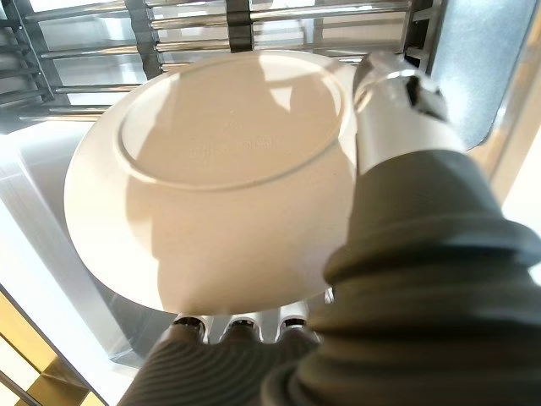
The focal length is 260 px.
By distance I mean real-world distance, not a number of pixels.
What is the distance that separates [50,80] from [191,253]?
0.27 meters

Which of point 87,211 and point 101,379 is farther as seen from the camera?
point 101,379

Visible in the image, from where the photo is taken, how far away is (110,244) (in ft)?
0.31

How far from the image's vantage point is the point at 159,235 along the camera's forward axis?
8.9 centimetres

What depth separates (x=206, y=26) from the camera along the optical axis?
8.11 inches

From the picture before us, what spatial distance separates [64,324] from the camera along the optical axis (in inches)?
15.19

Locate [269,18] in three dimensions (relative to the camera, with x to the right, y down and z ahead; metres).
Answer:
(0.004, -0.138, 0.192)

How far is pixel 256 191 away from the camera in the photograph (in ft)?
0.28

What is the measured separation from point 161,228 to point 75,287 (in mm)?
348

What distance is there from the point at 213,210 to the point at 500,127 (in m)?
0.14

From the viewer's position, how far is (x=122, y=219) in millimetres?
95

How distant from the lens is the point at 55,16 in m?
0.22

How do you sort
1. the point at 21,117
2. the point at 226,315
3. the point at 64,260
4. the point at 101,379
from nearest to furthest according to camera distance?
the point at 226,315
the point at 21,117
the point at 64,260
the point at 101,379

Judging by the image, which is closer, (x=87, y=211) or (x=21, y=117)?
(x=87, y=211)

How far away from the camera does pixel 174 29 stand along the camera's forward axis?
213 mm

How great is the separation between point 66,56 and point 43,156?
9.6 cm

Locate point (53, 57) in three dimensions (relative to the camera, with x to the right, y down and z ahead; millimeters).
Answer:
(-189, -133, 236)
